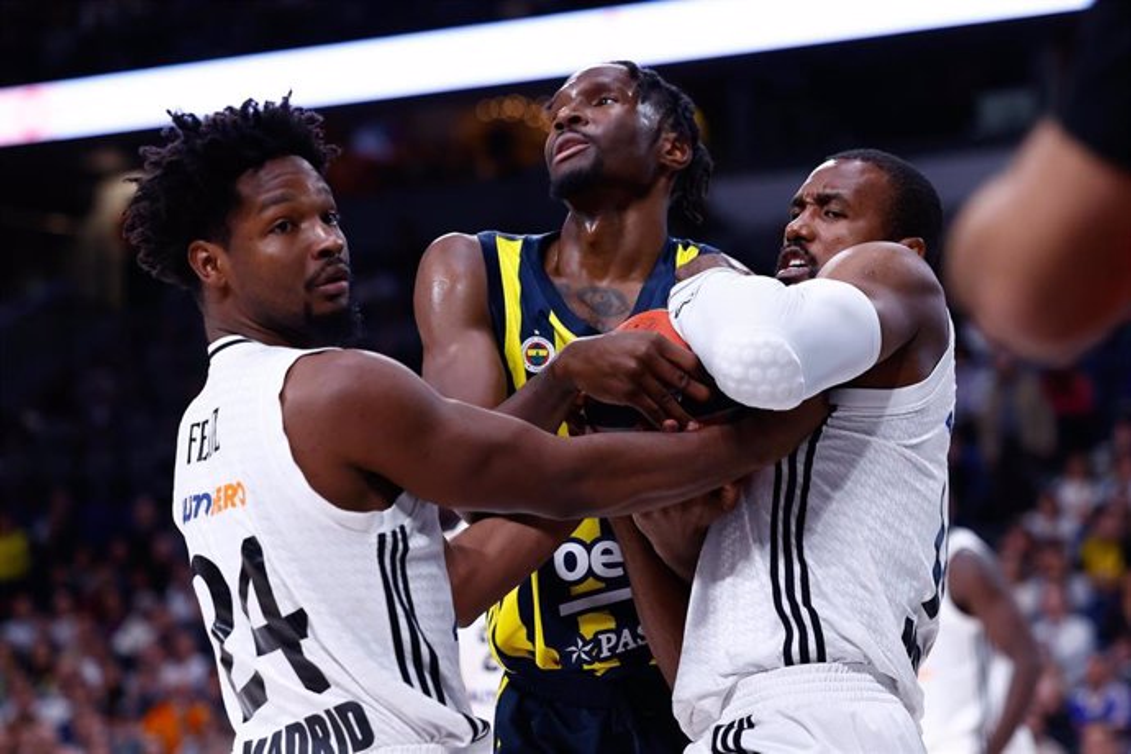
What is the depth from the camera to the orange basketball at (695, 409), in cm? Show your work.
Opposite edges: (582, 407), (742, 407)
Real size across the view ~ 32.7 cm
Size in pixels = 742 - 582 = 160 px
Focal length ~ 1600 px
Depth = focal length * real size / size in pixels = 1600 * 32.7 / 160 = 327.0 cm
